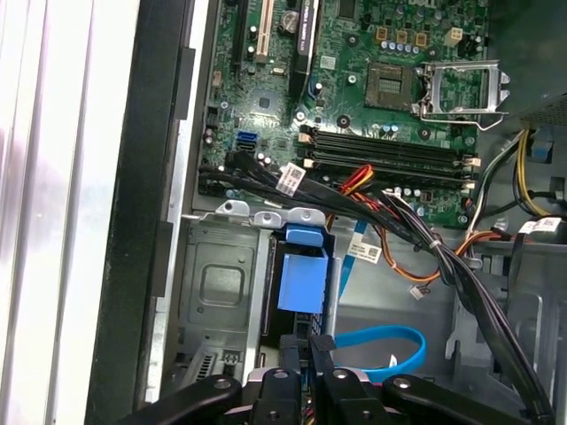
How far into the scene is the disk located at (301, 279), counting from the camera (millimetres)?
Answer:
about 165mm
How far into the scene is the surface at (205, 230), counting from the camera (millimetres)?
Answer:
about 313mm
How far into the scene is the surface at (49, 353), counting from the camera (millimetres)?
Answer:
about 307mm
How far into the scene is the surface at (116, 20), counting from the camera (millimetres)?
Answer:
about 317mm
